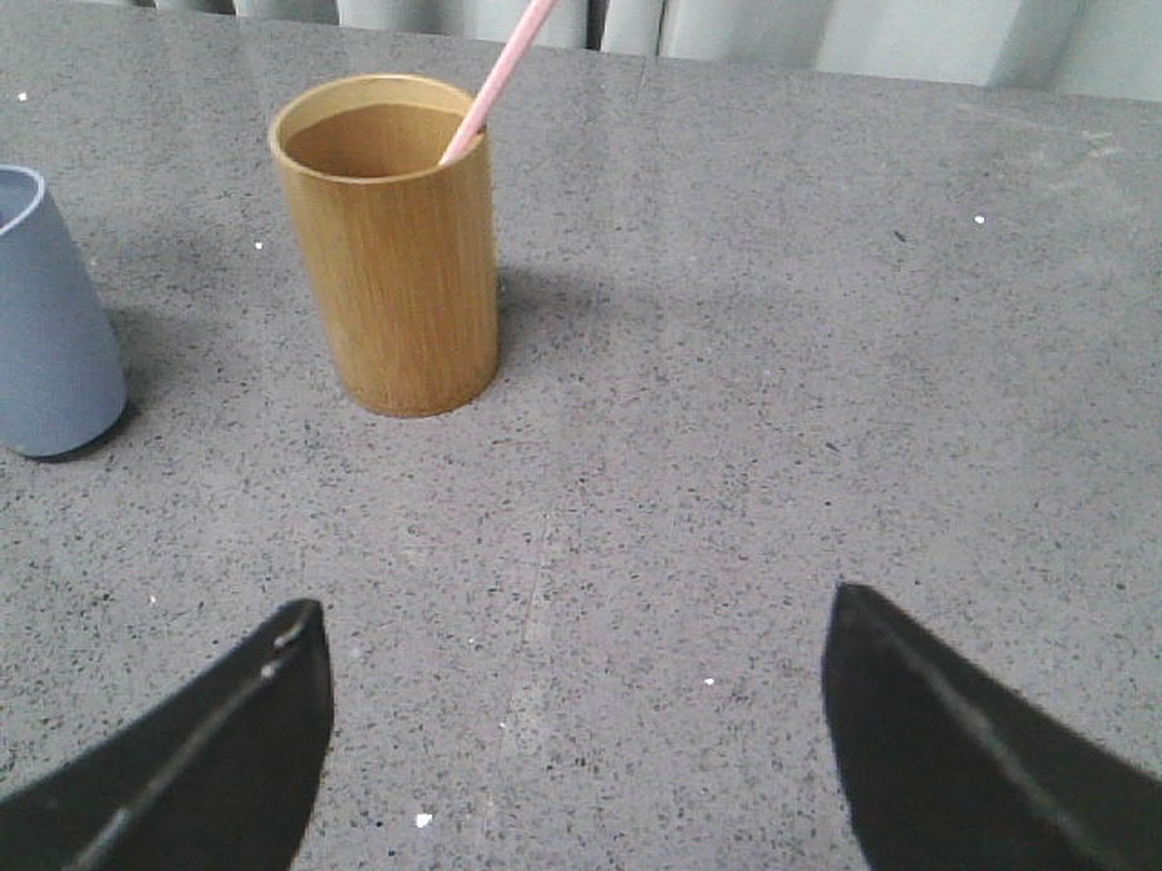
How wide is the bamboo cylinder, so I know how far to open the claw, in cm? 8 centimetres
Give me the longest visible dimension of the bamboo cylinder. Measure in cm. 15 centimetres
